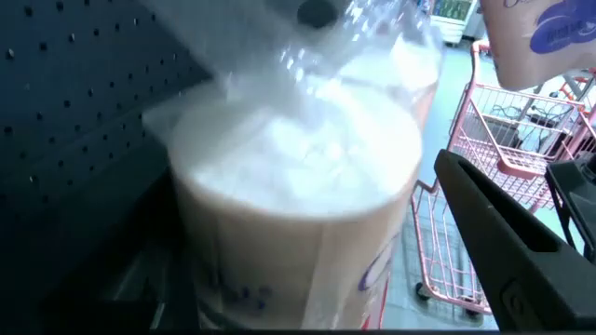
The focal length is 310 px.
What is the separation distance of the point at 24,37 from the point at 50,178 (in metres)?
0.123

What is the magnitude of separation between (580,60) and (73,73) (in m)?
0.625

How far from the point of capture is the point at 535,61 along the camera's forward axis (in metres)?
0.441

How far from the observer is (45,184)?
28.5 centimetres

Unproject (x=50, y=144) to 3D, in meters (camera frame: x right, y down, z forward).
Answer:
(-0.226, -0.025, 0.279)

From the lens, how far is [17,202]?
0.872 feet

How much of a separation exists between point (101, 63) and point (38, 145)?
9.8 cm

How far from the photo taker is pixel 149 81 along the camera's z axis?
373mm

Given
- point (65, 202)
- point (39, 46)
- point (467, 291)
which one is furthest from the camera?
point (467, 291)

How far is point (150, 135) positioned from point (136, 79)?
74mm

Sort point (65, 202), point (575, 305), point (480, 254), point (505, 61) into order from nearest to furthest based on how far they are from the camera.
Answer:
point (575, 305), point (480, 254), point (65, 202), point (505, 61)

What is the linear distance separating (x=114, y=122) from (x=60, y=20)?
0.109 metres

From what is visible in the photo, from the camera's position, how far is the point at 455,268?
4.355ft

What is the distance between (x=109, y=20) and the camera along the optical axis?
30.1 cm

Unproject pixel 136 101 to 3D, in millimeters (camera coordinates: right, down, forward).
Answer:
(-191, -84, 362)

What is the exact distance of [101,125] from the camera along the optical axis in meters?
0.325

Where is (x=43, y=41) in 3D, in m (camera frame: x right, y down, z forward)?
(-0.208, -0.108, 0.250)

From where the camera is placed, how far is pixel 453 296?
1237mm

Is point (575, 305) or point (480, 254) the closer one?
point (575, 305)

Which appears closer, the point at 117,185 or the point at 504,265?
the point at 504,265

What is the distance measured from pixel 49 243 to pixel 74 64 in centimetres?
16.2

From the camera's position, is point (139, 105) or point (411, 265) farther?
point (411, 265)

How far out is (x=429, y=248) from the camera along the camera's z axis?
1423 mm
